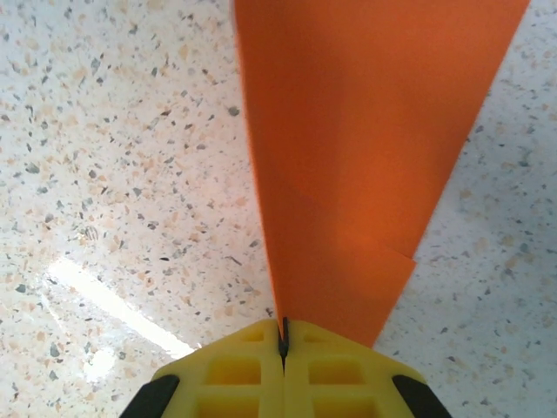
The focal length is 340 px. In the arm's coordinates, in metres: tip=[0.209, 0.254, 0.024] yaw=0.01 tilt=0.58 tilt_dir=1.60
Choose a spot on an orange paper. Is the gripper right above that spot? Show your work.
Orange paper: at (364, 91)
Going straight down, the gripper lands at: (285, 326)
Gap right in the image ≈ 0.027 m
Gap up in the image ≈ 0.077 m
Image right, in the arm's axes = (cos(yaw), sin(yaw)) = (cos(0.01), sin(0.01)) = (1.000, 0.010)
Image up, in the arm's axes = (-sin(yaw), cos(yaw)) = (-0.010, 1.000)
Move = gap right * image right + gap up * image up = 0.027 * (1.000, 0.010) + 0.077 * (-0.010, 1.000) = (0.026, 0.077) m
Goal = tip + move = (0.209, 0.254) + (0.026, 0.077) = (0.235, 0.331) m
Distance to move = sqrt(0.026^2 + 0.077^2) = 0.081 m
Lined up (within 0.02 m)? 0.081 >= 0.02, so no
